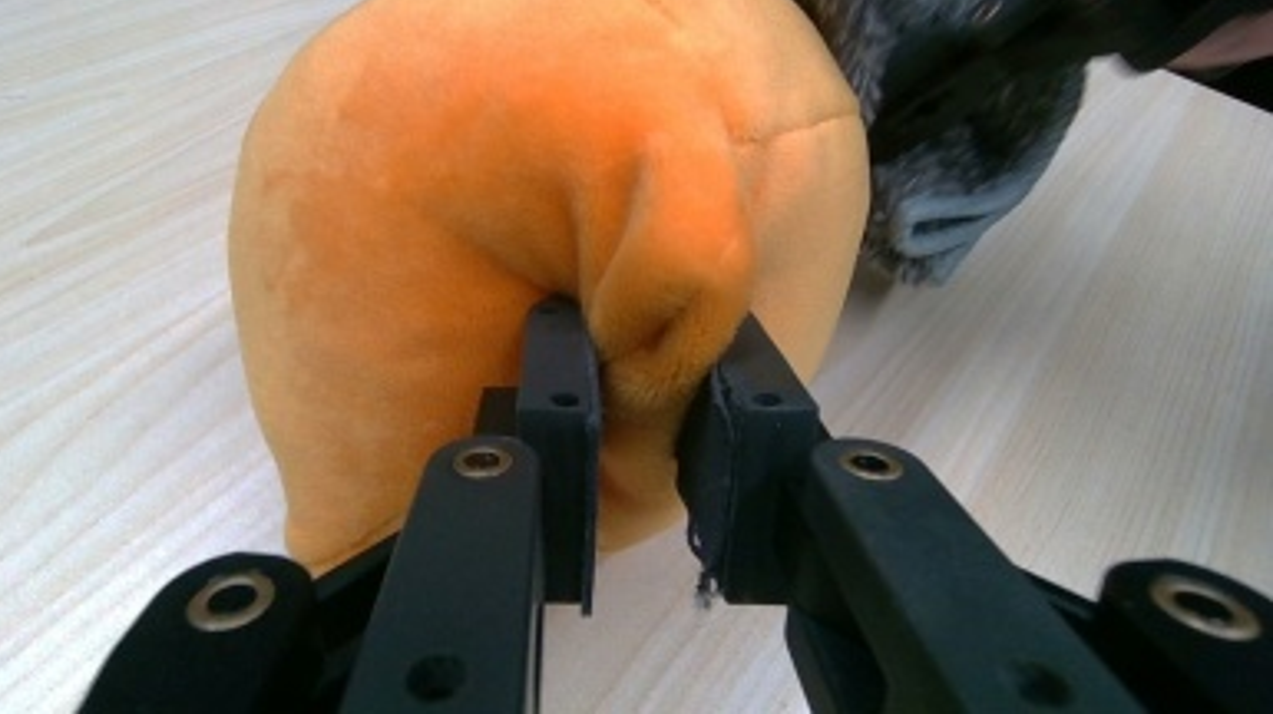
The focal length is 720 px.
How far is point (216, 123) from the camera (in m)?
0.253
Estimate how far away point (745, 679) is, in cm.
15.3
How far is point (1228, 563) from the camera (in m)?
0.181
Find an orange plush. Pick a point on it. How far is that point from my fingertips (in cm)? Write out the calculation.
Where the fingertips would meet: pixel (633, 365), depth ~ 11.4 cm
Orange plush: pixel (563, 127), depth ~ 9.2 cm
Forward = object depth - fingertip depth = 9.2 - 11.4 = -2.2 cm
Right of the fingertips ~ -1.1 cm
Down from the fingertips ~ -3.2 cm
Straight-line distance = sqrt(forward**2 + right**2 + down**2) = sqrt((-2.2)**2 + (-1.1)**2 + (-3.2)**2) = 4.0 cm
